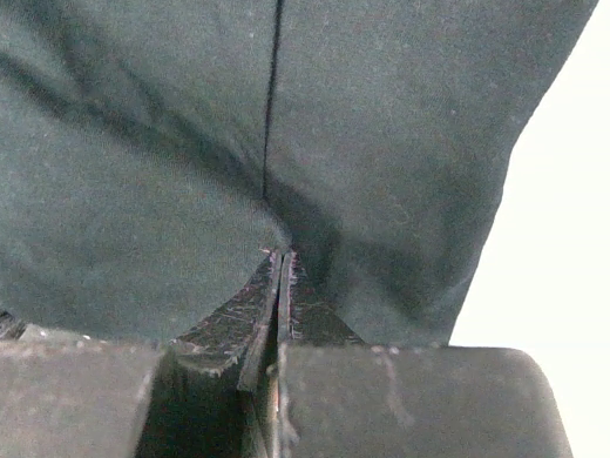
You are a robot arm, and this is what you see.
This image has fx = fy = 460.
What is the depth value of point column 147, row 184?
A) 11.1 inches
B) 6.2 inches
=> B
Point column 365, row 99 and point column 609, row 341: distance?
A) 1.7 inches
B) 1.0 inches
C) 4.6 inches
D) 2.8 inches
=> C
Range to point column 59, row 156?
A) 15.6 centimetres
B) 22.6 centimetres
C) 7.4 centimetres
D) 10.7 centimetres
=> A
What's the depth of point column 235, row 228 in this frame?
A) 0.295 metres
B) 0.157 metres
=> B
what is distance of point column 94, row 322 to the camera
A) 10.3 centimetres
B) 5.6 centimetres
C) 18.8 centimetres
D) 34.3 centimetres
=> C
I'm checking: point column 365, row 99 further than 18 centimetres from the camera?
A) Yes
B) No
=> B
